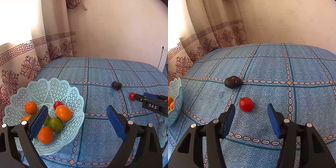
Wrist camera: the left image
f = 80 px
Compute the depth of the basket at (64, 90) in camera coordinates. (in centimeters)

about 21.9 centimeters

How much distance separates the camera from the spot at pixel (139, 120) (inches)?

about 6.7 inches

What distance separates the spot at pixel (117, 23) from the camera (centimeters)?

about 75.4 centimeters

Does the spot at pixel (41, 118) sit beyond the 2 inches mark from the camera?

yes

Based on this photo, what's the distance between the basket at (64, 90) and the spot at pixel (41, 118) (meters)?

about 0.139 meters

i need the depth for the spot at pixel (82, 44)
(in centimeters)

about 100.2 centimeters

